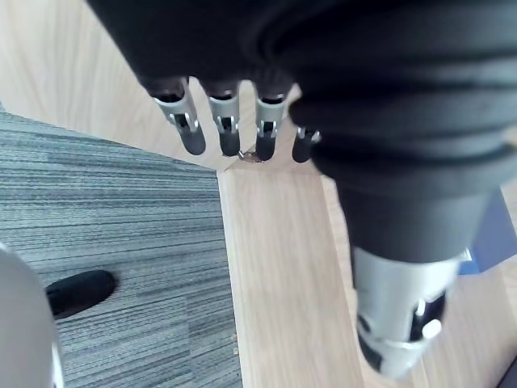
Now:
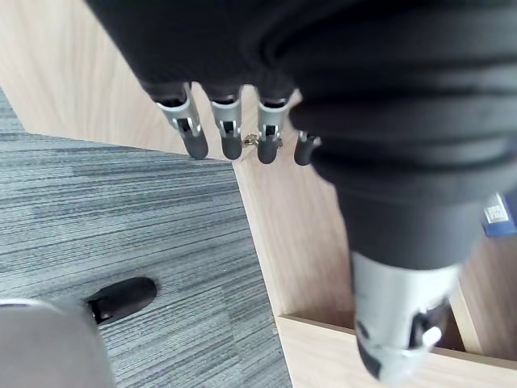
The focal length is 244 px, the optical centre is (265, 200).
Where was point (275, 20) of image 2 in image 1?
on the gripper
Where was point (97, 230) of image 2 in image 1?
[61, 221]
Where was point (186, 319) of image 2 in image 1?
[141, 327]
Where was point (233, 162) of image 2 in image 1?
[217, 170]
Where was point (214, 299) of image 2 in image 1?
[175, 309]
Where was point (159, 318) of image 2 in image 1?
[112, 321]
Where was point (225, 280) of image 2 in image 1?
[190, 291]
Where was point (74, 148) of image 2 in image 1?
[54, 135]
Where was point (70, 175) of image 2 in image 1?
[45, 160]
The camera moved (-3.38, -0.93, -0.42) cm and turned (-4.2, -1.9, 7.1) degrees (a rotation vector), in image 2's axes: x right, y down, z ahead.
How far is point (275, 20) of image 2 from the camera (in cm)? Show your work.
Same point in image 1: it moves with the camera, so can't triangulate
Depth by eye ~ 5.0 cm
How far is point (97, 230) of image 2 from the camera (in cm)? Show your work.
Same point in image 1: (61, 221)
Lens distortion: small
Corrected for the turn = (61, 221) rotated by (4.2, 1.9, -7.1) degrees = (79, 226)
Parallax in x = 79 - 97 = -18 px
Pixels from centre = 79 - 265 = -186 px
Depth = (focal length * move right - pixels from centre * move ahead) / parallax = (244 * (-3.38) - (-186) * (-0.42)) / (-18) = (-824.72 - 78.12) / (-18) = -902.84 / (-18) = 50.2 cm
